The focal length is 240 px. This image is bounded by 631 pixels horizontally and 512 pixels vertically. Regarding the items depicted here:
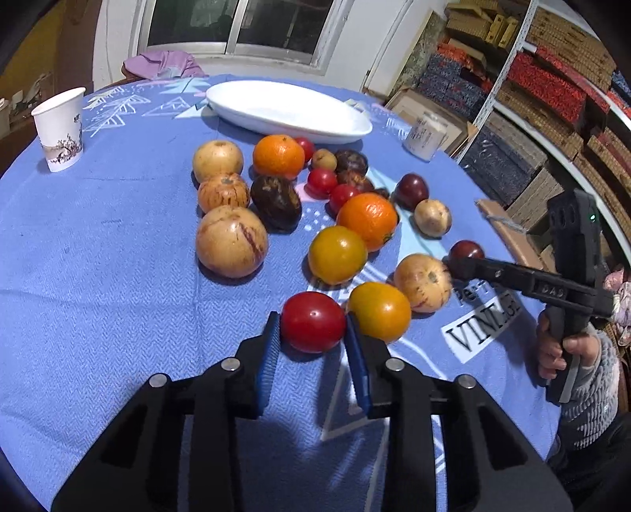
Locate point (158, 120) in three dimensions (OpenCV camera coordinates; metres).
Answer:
(-0.213, -0.193, 0.246)

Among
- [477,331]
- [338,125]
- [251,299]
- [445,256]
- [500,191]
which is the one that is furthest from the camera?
[500,191]

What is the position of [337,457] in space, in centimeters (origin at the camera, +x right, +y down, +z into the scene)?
(1.3, 9.8, 9.0)

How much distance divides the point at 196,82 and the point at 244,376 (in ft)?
1.837

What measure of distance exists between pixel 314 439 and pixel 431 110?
157.8cm

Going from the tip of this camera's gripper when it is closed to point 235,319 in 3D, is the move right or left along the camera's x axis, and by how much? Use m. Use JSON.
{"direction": "left", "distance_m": 0.042}

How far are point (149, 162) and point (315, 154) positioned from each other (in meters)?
0.172

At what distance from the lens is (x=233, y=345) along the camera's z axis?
0.117 m

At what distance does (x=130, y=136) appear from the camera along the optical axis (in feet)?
0.688

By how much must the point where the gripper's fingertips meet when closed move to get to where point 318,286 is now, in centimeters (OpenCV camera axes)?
(0.4, -1.7, 2.8)

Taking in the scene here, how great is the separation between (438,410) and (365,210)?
131 millimetres

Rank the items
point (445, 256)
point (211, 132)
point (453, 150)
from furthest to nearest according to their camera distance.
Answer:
point (453, 150)
point (211, 132)
point (445, 256)

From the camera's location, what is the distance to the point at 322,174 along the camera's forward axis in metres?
0.208

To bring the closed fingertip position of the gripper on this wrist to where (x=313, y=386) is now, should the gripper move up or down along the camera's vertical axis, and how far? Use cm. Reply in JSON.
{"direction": "down", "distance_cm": 3.2}

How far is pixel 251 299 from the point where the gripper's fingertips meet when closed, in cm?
3.8

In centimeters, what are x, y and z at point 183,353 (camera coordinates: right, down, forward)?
(-6.6, 4.8, 10.5)

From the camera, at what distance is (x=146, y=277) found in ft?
0.404

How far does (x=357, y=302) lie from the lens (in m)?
0.126

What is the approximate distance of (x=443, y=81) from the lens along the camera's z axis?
3.543 feet

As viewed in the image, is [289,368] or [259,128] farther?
[259,128]

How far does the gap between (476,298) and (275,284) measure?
7.58 inches

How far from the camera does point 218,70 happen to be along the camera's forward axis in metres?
0.957

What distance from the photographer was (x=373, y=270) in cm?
18.3

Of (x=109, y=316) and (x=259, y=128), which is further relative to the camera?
(x=259, y=128)

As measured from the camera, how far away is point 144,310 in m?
0.110

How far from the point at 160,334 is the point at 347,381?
105 mm
